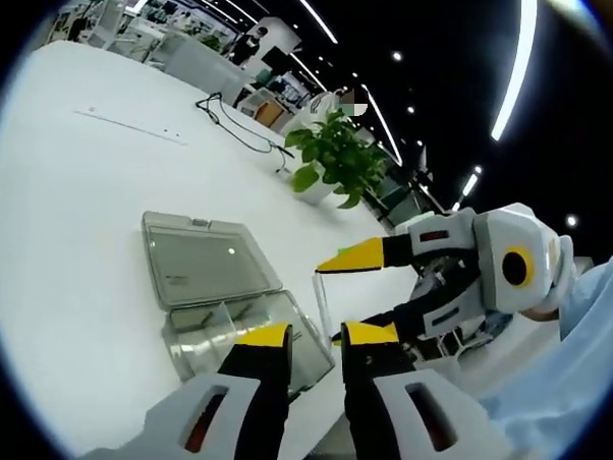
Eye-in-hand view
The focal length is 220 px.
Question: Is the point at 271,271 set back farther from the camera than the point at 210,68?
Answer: no

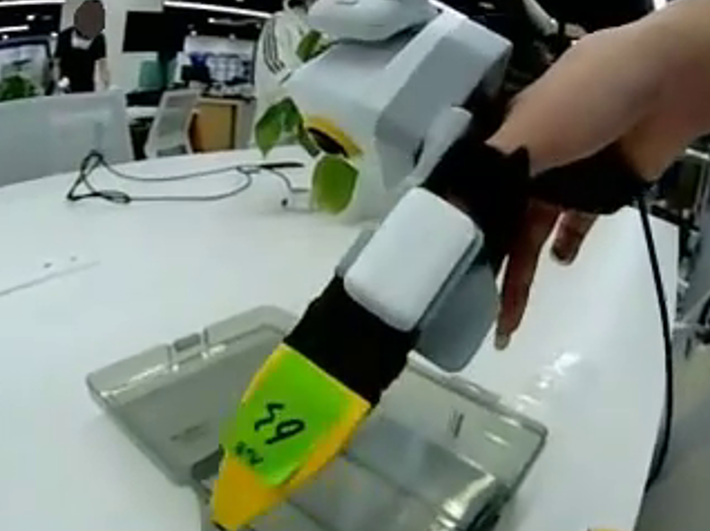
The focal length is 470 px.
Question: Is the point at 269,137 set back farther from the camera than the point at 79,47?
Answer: no

